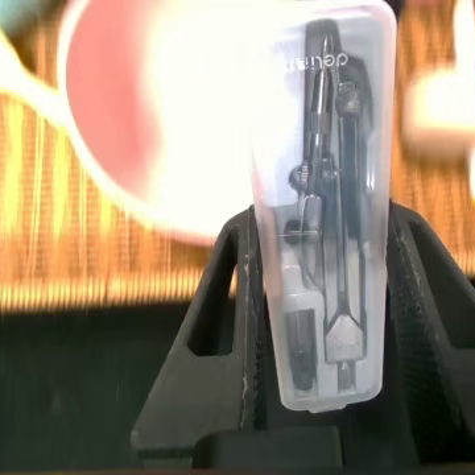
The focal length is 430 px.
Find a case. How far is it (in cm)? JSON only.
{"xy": [326, 132], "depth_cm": 10.2}
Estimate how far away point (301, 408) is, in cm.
14.5
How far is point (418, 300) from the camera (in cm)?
8.7
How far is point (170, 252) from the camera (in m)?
0.285
